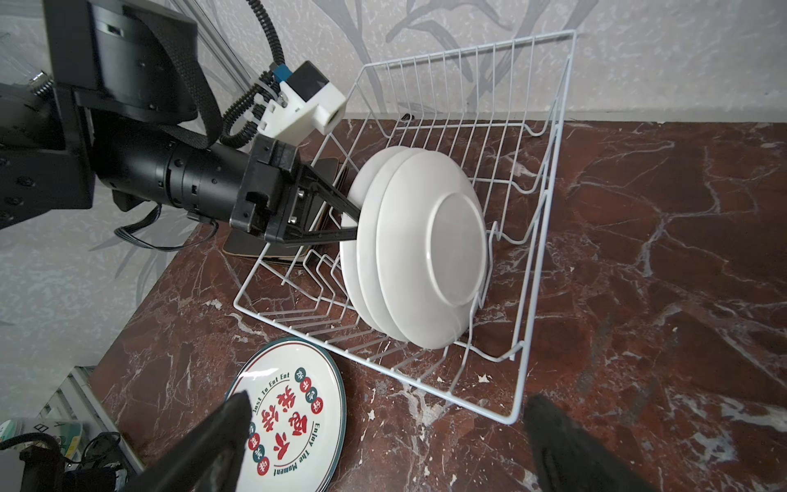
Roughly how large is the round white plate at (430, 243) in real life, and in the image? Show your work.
True size ~ 18.4 cm
Opposite edges: (426, 152), (435, 348)
Size in the image = sqrt((435 - 426)**2 + (348 - 152)**2) = 196 px
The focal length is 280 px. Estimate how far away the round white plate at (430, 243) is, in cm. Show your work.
Distance from the camera = focal length * true size / size in the image = 280 * 18.4 / 196 = 26.3 cm
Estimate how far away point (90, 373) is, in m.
0.59
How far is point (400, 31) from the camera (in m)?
0.49
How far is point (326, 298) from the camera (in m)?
0.44
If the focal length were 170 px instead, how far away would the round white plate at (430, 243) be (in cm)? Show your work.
Distance from the camera = focal length * true size / size in the image = 170 * 18.4 / 196 = 16.0 cm
